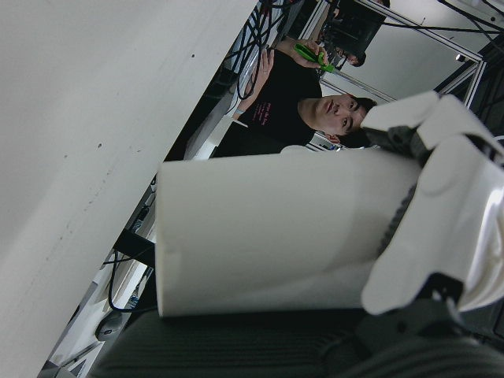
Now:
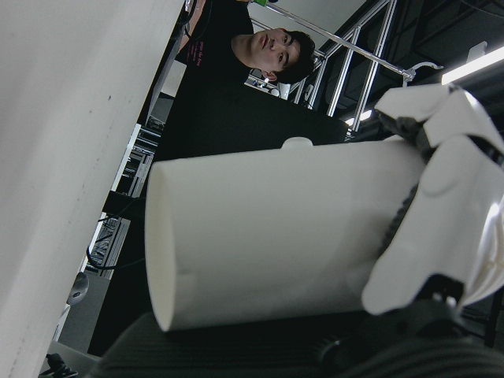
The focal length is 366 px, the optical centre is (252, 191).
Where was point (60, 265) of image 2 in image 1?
[39, 301]
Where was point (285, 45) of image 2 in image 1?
[350, 110]
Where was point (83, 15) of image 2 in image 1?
[35, 68]
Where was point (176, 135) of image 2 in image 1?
hidden
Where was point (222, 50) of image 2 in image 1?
[288, 112]
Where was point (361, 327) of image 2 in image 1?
on the gripper
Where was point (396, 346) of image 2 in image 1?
on the gripper
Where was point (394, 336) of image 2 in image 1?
on the gripper
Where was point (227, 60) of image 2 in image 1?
[291, 121]
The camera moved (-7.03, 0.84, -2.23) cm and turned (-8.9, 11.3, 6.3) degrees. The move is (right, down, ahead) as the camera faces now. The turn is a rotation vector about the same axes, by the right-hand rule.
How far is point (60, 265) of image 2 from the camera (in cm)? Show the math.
Match in image 1: (39, 301)
Lens distortion: small
Without the rotation = (39, 301) rotated by (8.9, -11.3, -6.3) degrees = (-47, 281)
Shift in x = -47 - 60 = -107 px
Pixels from centre = -47 - 252 = -299 px
Depth = (focal length × move right - pixels from centre × move ahead) / shift = (366 × (-7.03) - (-299) × (-2.23)) / (-107) = (-2572.98 - 666.77) / (-107) = -3239.75 / (-107) = 30.3 cm
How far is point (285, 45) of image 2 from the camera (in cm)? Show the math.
Match in image 1: (350, 110)
Lens distortion: small
Without the rotation = (350, 110) rotated by (8.9, -11.3, -6.3) degrees = (266, 45)
Shift in x = 266 - 285 = -19 px
Pixels from centre = 266 - 252 = 14 px
Depth = (focal length × move right - pixels from centre × move ahead) / shift = (366 × (-7.03) - 14 × (-2.23)) / (-19) = (-2572.98 - (-31.22)) / (-19) = -2541.76 / (-19) = 133.8 cm
